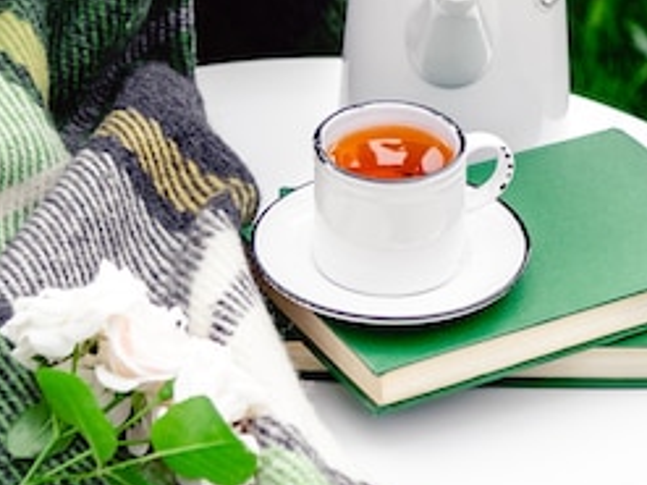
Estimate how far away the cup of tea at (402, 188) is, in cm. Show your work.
Opposite edges: (314, 179), (511, 179)
Real size ≈ 9.3 cm
Apparent size = 511 − 314 = 197 px
Focal length ≈ 4030 px
Depth = focal length × real size ÷ apparent size = 4030 × 9.3 ÷ 197 = 190.2 cm
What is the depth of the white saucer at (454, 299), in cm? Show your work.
Opposite edges: (252, 242), (525, 266)
Real size ≈ 13.0 cm
Apparent size = √((525 − 252)² + (266 − 242)²) = 274 px
Depth = focal length × real size ÷ apparent size = 4030 × 13.0 ÷ 274 = 191.2 cm
